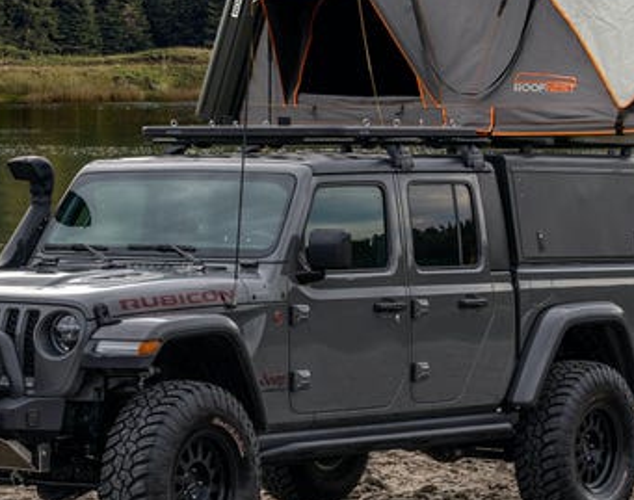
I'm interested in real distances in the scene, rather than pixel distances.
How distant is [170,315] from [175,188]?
153 cm

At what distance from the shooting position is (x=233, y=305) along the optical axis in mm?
10481

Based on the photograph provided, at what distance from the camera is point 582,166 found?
13.0 meters

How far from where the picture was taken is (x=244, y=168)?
11.3 m

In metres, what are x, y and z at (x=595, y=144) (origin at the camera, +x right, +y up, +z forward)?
(1.99, 0.76, 13.88)

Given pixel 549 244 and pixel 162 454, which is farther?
pixel 549 244

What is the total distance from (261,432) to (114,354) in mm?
1326

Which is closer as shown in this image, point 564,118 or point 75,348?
point 75,348

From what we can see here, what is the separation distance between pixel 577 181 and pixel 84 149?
55344 mm

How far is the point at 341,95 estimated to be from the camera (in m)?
16.8

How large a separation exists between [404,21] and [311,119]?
153 centimetres

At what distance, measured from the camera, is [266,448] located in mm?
10720

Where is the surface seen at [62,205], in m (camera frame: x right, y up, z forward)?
(-1.54, 0.27, 11.77)

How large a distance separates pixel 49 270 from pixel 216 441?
1.67 metres

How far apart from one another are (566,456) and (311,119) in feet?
18.0

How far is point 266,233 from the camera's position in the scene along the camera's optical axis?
11.0 m

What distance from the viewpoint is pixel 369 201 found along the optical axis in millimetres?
11575

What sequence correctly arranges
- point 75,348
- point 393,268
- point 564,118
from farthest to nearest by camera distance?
point 564,118 > point 393,268 > point 75,348

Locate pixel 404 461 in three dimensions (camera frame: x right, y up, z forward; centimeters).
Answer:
(71, -172, 1585)

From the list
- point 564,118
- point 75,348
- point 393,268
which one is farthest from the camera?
point 564,118

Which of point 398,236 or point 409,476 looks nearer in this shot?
point 398,236

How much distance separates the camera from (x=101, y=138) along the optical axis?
7464 centimetres

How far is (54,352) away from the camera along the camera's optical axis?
9.85 m
